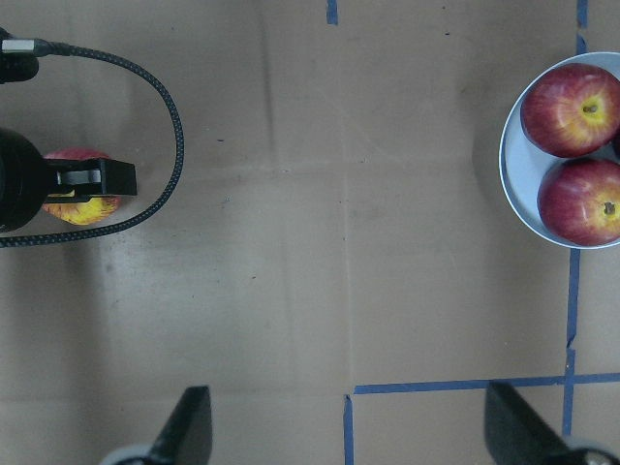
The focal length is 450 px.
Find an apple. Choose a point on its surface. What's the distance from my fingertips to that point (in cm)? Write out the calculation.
Where the fingertips would meet: at (345, 395), depth ≈ 16.0 cm
Apple: at (572, 107), depth ≈ 36.6 cm
Forward = object depth − fingertip depth = 36.6 − 16.0 = 20.6 cm
Right of the fingertips ≈ 20.1 cm
Down from the fingertips ≈ -16.2 cm
Total distance = √(forward² + right² + down²) = √(20.6² + 20.1² + (-16.2)²) = 33.0 cm
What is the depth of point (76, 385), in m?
0.48
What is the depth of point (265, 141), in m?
0.44
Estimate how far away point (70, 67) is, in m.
0.43
